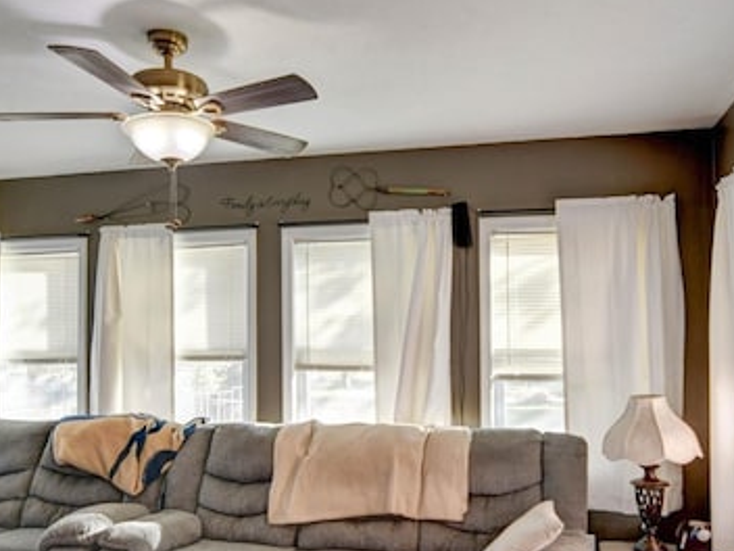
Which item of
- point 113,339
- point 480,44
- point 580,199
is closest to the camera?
point 480,44

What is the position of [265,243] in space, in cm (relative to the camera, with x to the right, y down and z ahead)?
(-64, -20, 430)

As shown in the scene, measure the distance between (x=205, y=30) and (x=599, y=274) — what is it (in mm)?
2319

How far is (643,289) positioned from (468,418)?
4.14 feet

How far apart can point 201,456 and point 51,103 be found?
1.93m

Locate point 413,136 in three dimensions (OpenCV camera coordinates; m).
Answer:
(0.28, -0.80, 3.79)

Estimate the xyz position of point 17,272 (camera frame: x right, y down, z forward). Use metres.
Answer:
(-2.48, 0.00, 4.89)

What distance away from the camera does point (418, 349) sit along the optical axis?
149 inches

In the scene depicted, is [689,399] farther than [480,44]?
Yes

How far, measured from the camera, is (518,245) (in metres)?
3.78

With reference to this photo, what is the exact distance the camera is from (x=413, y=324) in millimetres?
3807

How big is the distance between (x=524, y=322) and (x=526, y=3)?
1.95 m

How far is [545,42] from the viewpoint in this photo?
2.53 metres

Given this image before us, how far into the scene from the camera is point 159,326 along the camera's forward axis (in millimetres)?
4411

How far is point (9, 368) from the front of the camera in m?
4.84

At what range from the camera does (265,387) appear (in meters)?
4.22

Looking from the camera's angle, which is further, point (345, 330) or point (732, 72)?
point (345, 330)

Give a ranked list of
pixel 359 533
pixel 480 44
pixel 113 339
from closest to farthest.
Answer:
pixel 480 44
pixel 359 533
pixel 113 339

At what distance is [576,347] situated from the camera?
11.5 ft

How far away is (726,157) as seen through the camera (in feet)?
10.5

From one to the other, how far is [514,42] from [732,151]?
1366 mm

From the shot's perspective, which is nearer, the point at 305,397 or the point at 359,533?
the point at 359,533

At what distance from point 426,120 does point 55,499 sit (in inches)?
115
